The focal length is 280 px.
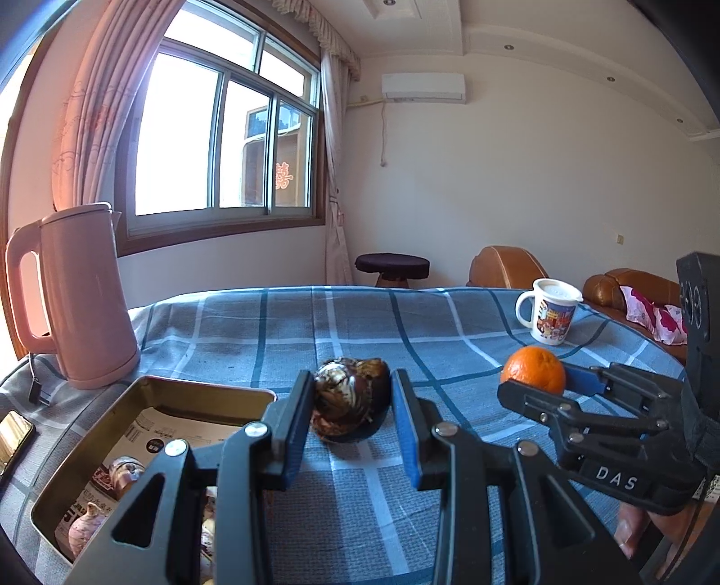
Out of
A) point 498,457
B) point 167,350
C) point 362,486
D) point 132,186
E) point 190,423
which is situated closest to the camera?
point 498,457

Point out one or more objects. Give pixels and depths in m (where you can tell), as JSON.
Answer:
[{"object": "pink kettle", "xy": [77, 297]}, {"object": "open tin box", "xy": [149, 392], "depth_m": 0.209}, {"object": "phone", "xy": [14, 439]}, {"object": "brown sofa", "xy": [504, 266], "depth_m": 1.263}]

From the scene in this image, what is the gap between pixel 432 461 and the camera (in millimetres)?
69

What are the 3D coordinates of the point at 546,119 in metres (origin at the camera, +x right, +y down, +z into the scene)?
(1.821, -1.765, 1.619)

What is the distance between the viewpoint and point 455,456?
0.07m

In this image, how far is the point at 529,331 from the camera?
444mm

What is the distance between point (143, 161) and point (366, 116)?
213.8 centimetres

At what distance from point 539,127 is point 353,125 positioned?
1821mm

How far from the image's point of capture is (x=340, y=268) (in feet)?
8.19

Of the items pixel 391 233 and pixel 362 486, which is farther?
pixel 391 233

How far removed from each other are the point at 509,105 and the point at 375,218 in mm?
1788

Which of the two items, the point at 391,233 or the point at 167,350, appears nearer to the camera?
the point at 167,350

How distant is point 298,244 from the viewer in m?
2.06

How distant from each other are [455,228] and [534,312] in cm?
210.4

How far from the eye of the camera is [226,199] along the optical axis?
140.8cm

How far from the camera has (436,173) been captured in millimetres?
2198

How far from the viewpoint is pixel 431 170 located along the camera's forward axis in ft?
7.23

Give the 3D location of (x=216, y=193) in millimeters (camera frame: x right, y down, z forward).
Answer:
(-735, -621, 1268)
